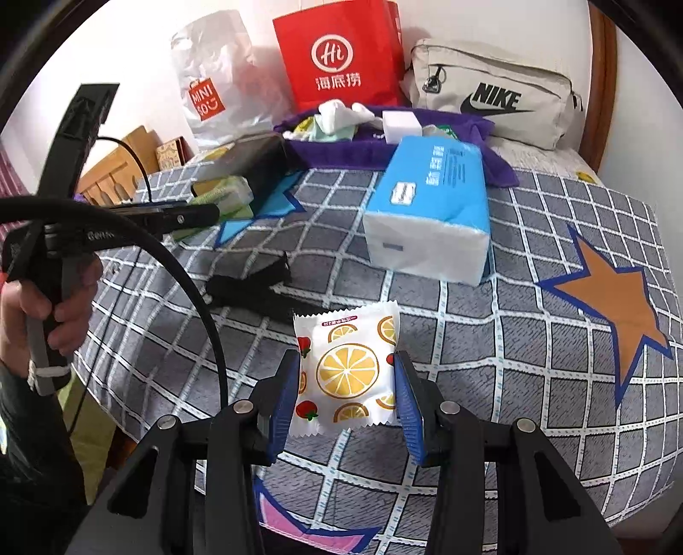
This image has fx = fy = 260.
**Question:** For my depth test, please say which of the black strap at (252,282) and the small white packet at (348,367) is the farther object.
**Answer:** the black strap

**Question:** For my depth test, please say which of the point at (483,308) and the checked bedspread at (534,384) is the farther object.
**Answer:** the point at (483,308)

**Question:** For my depth test, please say which of the point at (356,340) and the point at (500,315) is the farther object.
**Answer:** the point at (500,315)

**Question:** For my depth test, please say which of the point at (406,339) and the point at (314,471) is the farther object.
**Answer:** the point at (406,339)

**Question:** For my depth test, please say which of the point at (202,211) and the point at (523,375) is the farther object.
**Answer:** the point at (202,211)

**Question:** Estimate the real-world distance between the black strap at (252,282) and the small white packet at (348,367). I need it in centimetres. No need to be exact.
**Answer:** roughly 14 centimetres

